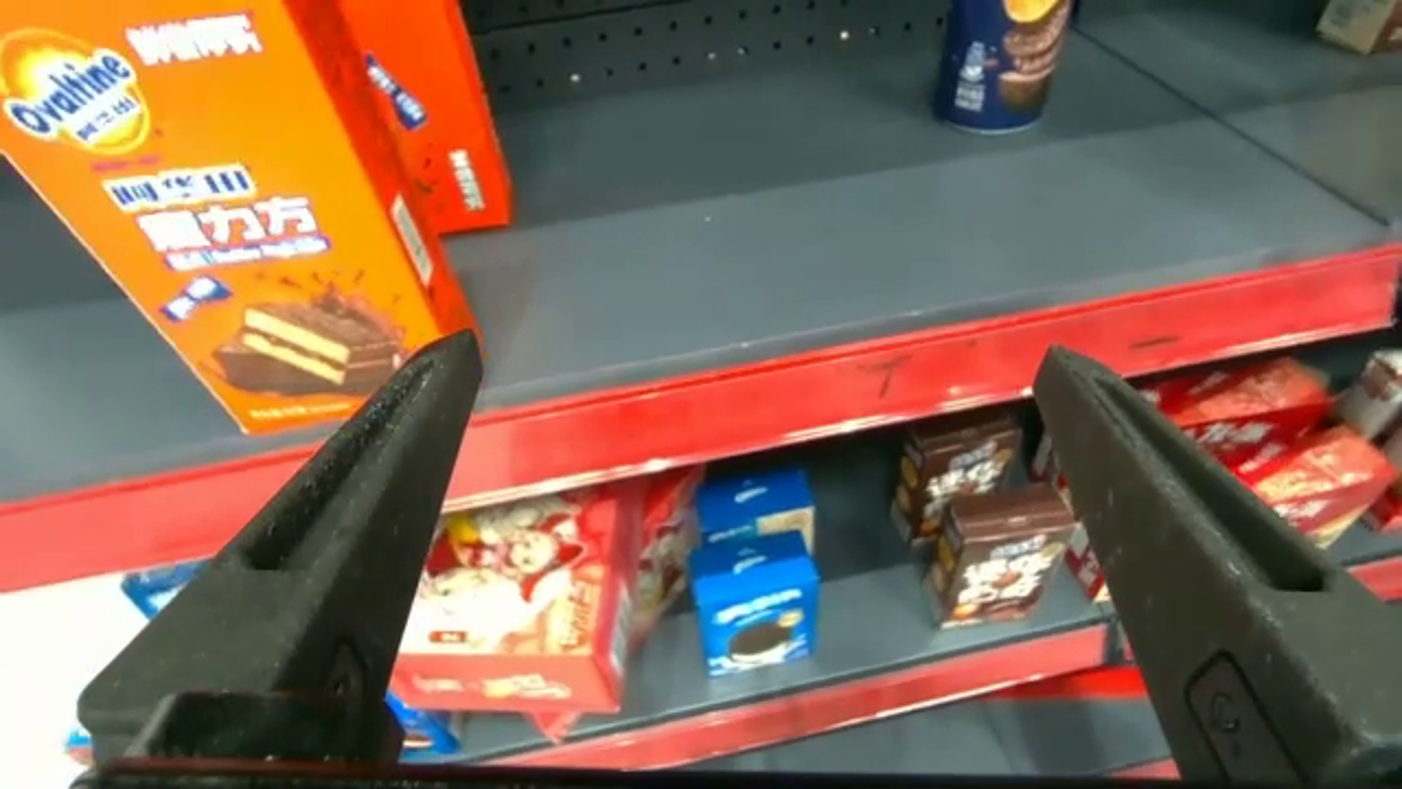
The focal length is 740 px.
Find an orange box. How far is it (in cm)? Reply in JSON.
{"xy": [220, 220], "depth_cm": 23.4}
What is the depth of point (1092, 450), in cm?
11.2
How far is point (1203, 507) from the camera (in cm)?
9.3
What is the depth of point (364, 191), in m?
0.23
